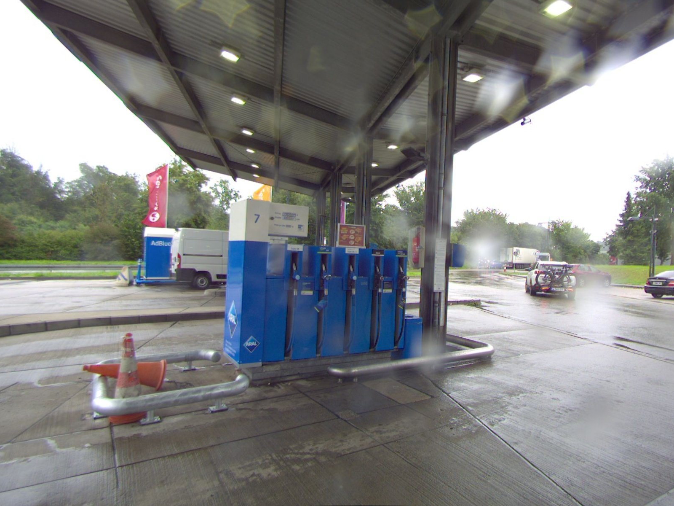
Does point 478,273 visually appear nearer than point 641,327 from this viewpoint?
No

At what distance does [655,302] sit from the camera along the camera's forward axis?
19279 millimetres

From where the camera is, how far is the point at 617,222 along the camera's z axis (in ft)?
147

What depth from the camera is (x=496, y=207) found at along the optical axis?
7706 centimetres

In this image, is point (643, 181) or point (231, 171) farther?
point (643, 181)

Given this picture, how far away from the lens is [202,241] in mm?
17690

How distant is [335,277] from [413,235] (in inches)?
64.6

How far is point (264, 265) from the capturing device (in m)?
4.76

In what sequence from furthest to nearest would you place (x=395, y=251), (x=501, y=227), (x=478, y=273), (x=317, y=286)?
(x=501, y=227) > (x=478, y=273) > (x=395, y=251) > (x=317, y=286)

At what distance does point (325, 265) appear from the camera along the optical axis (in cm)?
513

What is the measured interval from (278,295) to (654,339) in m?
7.37

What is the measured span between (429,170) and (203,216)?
131 feet

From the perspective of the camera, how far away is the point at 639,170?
51193 mm

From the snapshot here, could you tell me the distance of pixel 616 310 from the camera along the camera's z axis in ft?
38.2

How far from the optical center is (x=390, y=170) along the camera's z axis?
1933 centimetres

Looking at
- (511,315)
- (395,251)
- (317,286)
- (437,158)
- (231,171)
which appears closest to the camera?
(317,286)

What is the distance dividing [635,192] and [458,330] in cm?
5329

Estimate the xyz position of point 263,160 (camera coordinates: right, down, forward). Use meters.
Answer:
(-3.53, -4.27, 20.22)

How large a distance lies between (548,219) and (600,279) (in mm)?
52127

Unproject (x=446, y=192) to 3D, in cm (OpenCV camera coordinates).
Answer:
(176, -93, 655)

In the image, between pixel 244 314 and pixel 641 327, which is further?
pixel 641 327

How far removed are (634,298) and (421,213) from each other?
1546cm

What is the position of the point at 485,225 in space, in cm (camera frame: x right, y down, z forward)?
(2686, -485, 7356)
